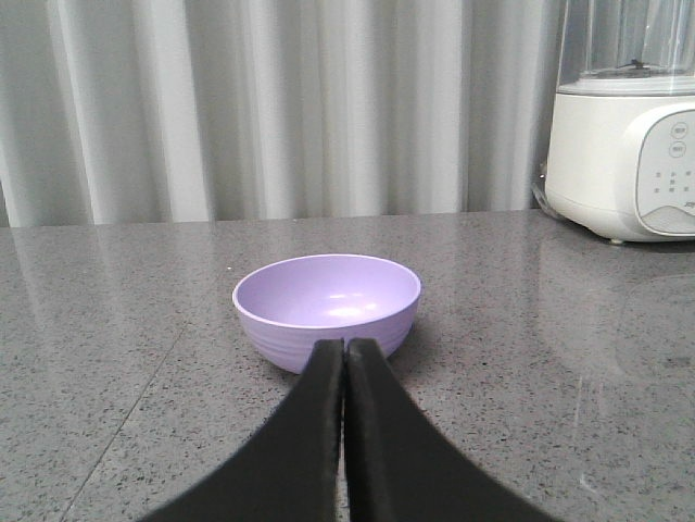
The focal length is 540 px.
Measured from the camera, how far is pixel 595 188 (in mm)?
601

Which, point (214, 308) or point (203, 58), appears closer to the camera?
point (214, 308)

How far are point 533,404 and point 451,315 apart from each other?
13.0 cm

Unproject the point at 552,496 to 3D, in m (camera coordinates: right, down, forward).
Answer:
(0.100, 0.124, 0.266)

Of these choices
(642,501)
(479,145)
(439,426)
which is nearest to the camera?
(642,501)

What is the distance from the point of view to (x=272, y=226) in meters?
0.745

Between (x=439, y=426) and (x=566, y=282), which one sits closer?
(x=439, y=426)

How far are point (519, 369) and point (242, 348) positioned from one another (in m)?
0.205

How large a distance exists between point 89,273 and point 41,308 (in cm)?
9.0

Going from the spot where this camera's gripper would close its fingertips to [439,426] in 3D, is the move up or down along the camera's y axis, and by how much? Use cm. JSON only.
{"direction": "down", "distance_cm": 7.8}

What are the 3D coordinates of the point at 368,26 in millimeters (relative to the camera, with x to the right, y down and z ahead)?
(28, -284, 708)

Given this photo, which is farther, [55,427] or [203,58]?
[203,58]

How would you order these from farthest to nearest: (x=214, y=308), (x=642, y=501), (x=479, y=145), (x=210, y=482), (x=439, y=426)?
1. (x=479, y=145)
2. (x=214, y=308)
3. (x=439, y=426)
4. (x=642, y=501)
5. (x=210, y=482)

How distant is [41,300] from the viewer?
0.529 m

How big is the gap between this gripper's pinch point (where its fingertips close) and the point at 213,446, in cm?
22.3

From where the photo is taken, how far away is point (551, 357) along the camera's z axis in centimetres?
39.0

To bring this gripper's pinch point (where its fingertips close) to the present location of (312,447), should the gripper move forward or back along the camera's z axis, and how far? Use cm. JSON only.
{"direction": "back", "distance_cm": 4.5}

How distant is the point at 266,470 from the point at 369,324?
258mm

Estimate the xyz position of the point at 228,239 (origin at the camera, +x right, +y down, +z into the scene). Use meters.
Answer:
(-0.153, -0.005, 0.697)

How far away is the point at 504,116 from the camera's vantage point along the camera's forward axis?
30.54 inches

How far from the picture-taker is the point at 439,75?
732mm

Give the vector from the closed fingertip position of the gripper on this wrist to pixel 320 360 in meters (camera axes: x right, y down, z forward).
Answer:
(-0.005, -0.008, -0.017)

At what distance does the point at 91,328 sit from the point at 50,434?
14.7 cm

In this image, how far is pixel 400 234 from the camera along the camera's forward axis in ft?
2.263

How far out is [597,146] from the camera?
589 mm

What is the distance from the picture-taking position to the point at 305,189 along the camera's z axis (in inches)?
31.43

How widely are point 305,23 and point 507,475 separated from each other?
627mm
